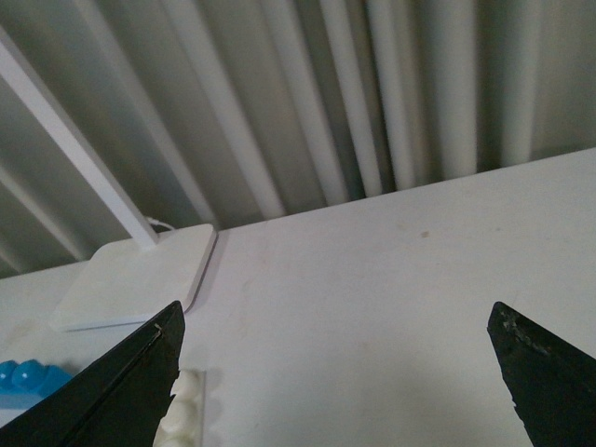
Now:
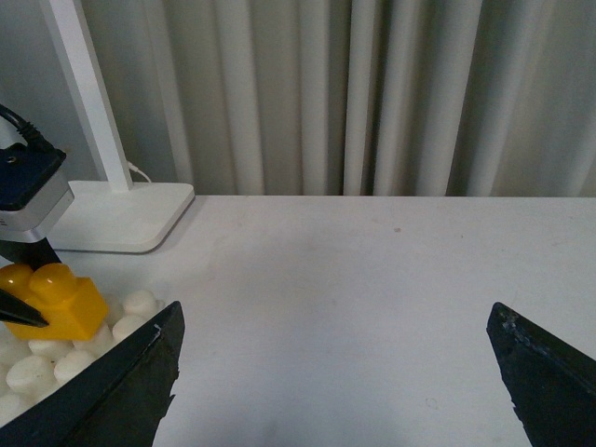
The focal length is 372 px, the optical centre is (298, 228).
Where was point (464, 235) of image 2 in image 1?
[501, 225]
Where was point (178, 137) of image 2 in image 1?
[186, 182]
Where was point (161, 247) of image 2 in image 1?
[194, 305]
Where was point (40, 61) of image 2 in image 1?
[44, 148]
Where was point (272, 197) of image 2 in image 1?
[291, 218]
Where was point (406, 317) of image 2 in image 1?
[441, 354]
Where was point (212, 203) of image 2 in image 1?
[235, 238]
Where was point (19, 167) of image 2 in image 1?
moved
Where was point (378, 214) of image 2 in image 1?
[403, 215]
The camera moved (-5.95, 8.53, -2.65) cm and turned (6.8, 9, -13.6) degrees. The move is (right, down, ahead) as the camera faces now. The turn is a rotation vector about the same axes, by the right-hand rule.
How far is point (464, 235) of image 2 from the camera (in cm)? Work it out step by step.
Match in image 1: (501, 225)
Lens distortion: small
With the camera's turn undone = (501, 225) rotated by (-6.8, -9, 13.6) degrees = (423, 306)
Parallax in y = 306 - 235 = 71 px
Pixels from centre = 306 - 228 = 78 px
Depth = (focal length * move down - pixels from centre * move ahead) / parallax = (372 * 8.53 - 78 * (-2.65)) / 71 = (3173.16 - (-206.7)) / 71 = 3379.86 / 71 = 47.6 cm
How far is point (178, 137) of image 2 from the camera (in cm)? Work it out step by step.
Match in image 1: (186, 182)
Lens distortion: small
With the camera's turn undone = (186, 182) rotated by (-6.8, -9, 13.6) degrees = (131, 191)
Parallax in y = 191 - 137 = 54 px
Pixels from centre = 191 - 228 = -37 px
Depth = (focal length * move down - pixels from centre * move ahead) / parallax = (372 * 8.53 - (-37) * (-2.65)) / 54 = (3173.16 - 98.05) / 54 = 3075.11 / 54 = 56.9 cm
